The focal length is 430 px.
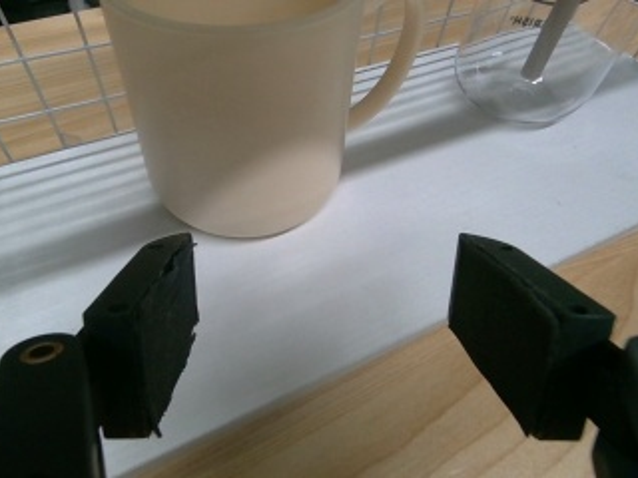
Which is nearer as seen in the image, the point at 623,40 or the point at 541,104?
the point at 623,40

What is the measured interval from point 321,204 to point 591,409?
13.1 cm

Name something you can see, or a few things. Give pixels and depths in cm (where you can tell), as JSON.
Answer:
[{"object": "side handle", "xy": [401, 68], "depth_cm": 17.7}, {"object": "clear stemmed glass", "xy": [537, 68]}, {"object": "white shelf board", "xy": [38, 247], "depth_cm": 16.8}]

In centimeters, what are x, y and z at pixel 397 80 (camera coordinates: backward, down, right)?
(-17.9, -6.5, 3.2)

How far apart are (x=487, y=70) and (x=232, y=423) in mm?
201

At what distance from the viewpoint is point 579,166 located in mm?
226

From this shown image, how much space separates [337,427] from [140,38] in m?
0.141

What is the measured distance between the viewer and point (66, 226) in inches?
6.89

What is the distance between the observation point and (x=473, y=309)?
9.5 centimetres

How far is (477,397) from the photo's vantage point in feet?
0.553

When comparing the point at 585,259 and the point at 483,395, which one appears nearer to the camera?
the point at 483,395

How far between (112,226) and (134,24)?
9.1 cm

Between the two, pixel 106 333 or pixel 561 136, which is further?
pixel 561 136

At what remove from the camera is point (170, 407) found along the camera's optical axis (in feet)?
0.456

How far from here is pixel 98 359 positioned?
0.066m

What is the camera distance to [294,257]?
0.583ft

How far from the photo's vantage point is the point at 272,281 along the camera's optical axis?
17.0 cm

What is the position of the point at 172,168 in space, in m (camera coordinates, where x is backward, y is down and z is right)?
(-0.154, -0.026, -0.054)
